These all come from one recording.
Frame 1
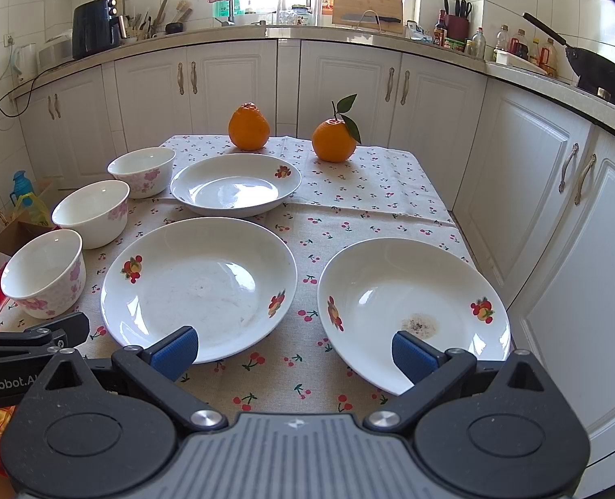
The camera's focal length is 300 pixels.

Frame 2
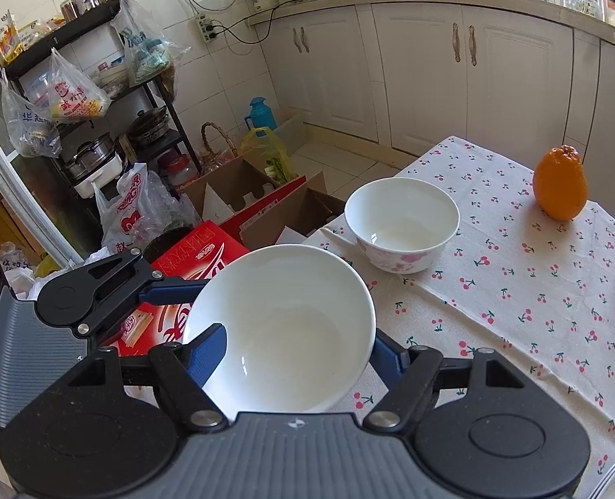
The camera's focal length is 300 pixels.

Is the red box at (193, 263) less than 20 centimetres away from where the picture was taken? Nope
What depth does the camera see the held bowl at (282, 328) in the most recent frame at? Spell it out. Seventeen centimetres
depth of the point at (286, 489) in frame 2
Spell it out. Four centimetres
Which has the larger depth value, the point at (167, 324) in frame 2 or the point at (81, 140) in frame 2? The point at (81, 140) in frame 2
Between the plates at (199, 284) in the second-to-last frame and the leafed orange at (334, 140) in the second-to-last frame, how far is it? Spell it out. Thirty-five centimetres
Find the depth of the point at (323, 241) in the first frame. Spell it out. Thirty-five centimetres
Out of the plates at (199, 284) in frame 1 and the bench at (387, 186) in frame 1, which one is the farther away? The bench
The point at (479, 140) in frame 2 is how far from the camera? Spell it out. Ninety-two centimetres
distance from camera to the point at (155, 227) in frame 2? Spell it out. Ninety-nine centimetres
